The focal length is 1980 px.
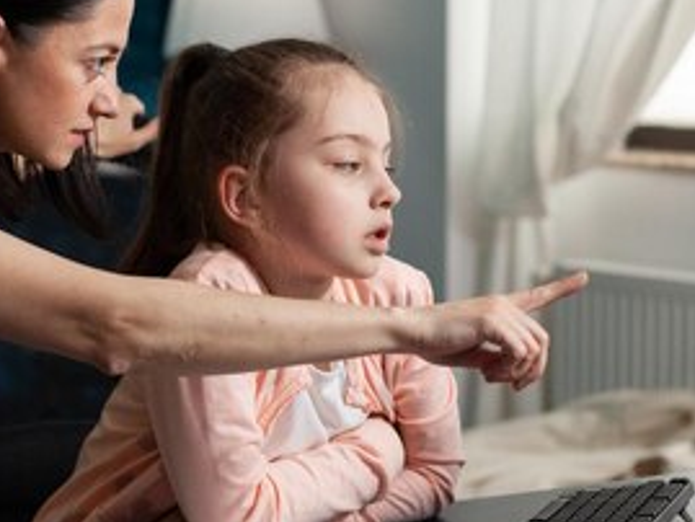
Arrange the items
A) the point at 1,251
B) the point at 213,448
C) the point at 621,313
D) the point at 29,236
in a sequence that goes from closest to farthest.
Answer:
the point at 1,251
the point at 213,448
the point at 29,236
the point at 621,313

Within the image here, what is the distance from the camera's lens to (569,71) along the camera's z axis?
13.1ft

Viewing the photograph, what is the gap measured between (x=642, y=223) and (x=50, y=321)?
281 centimetres

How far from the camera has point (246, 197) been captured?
180cm

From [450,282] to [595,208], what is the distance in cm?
35

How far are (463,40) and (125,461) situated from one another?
2668mm

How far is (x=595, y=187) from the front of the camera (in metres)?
4.22

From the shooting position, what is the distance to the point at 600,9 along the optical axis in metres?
3.86

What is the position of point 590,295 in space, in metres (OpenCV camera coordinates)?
(0.49, 0.07, 4.05)

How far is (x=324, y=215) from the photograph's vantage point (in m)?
1.77

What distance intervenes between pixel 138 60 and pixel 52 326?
3.47 metres

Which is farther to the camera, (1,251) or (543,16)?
(543,16)

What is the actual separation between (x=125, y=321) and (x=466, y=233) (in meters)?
2.94

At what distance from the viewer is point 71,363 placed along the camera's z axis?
237cm

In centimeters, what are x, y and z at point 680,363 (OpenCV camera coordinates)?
(63, 19, 381)

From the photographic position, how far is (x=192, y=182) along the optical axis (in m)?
1.86

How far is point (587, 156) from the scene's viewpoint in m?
3.96

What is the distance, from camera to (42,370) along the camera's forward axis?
2364mm

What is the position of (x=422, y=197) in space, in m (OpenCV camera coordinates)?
(0.16, -0.14, 4.39)

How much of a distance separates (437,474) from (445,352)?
408 mm

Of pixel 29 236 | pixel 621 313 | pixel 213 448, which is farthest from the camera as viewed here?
pixel 621 313

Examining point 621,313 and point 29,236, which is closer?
point 29,236

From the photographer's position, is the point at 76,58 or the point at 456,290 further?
the point at 456,290
